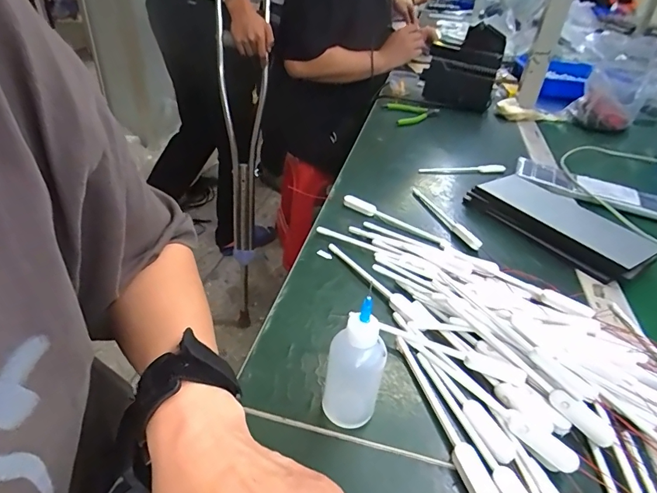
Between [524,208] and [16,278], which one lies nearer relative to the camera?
[16,278]

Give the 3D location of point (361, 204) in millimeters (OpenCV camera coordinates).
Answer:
(42, -53, 526)

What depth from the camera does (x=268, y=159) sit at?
1.784m

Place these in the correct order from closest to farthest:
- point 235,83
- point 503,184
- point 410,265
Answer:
point 410,265
point 503,184
point 235,83

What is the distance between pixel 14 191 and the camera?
0.633 feet

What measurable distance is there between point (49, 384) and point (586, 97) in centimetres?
101.5

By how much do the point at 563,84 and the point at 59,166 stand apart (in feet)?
3.994

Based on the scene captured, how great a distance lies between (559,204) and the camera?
55.8 centimetres

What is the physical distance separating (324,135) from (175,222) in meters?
0.950

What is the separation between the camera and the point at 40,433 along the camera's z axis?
0.687ft

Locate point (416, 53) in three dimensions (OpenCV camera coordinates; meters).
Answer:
(0.241, -0.528, 1.150)

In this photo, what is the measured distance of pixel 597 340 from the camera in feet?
1.135

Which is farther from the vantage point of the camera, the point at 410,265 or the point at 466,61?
the point at 466,61

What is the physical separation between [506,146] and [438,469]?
64.1 cm

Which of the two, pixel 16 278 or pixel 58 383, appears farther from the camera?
pixel 58 383

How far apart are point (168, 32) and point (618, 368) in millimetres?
1263

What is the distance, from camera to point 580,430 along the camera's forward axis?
0.295 metres

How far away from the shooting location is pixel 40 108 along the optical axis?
20.4 cm

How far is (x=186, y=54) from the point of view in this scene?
3.795 ft

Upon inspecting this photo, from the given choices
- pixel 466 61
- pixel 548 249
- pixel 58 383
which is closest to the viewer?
pixel 58 383

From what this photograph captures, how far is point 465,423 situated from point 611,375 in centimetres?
11.9

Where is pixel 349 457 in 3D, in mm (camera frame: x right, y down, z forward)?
(14, 141, 282)

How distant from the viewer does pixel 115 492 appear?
0.228 metres
